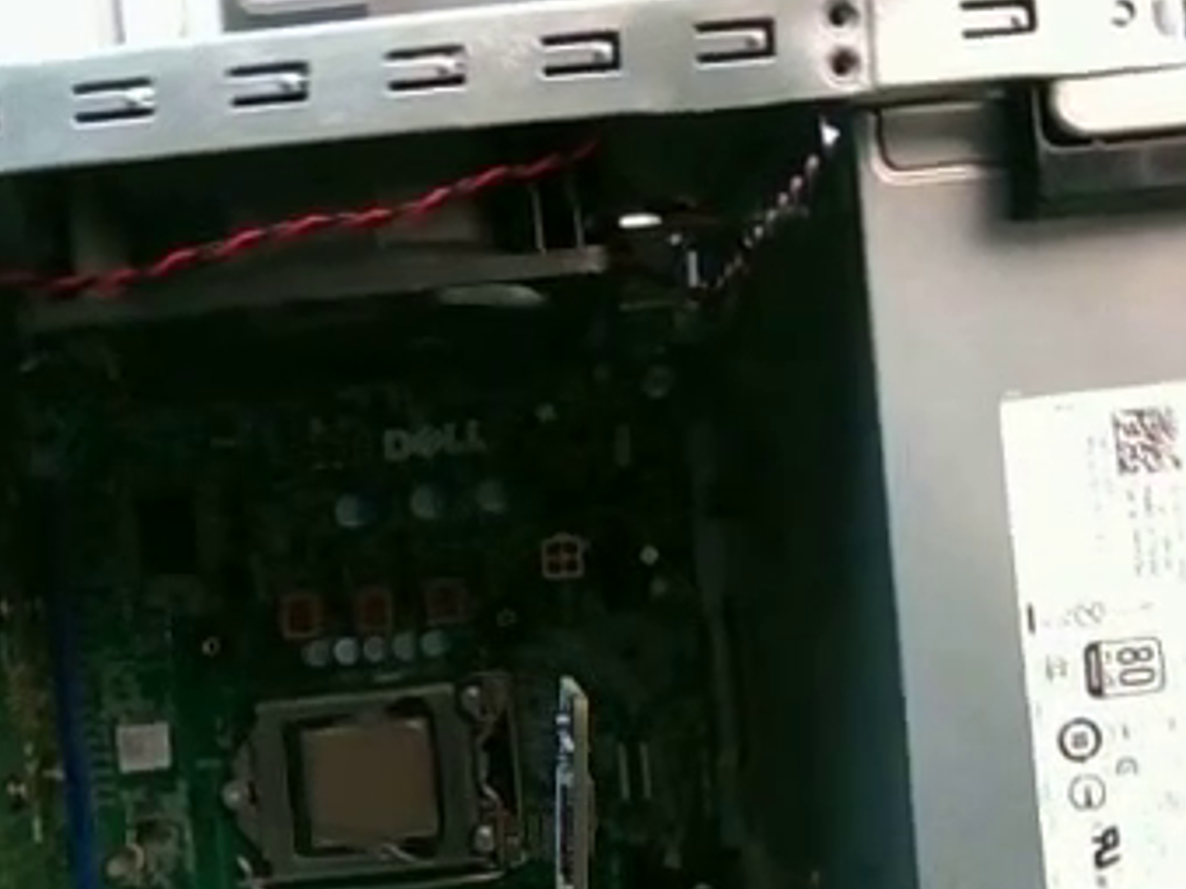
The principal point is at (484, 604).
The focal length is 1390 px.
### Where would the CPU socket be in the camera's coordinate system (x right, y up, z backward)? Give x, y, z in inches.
(-1.0, -1.8, -13.7)

